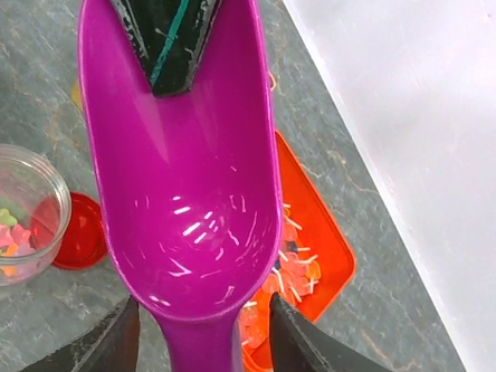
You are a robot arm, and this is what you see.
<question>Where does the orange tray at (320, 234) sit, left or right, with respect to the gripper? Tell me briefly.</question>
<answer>Right, as far as I can tell.</answer>
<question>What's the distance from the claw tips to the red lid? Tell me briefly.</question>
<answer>approx 234 mm</answer>
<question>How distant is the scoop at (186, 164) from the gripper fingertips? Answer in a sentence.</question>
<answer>The gap is 51 mm.</answer>
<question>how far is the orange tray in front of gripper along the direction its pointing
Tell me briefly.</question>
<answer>244 mm in the pointing direction.</answer>
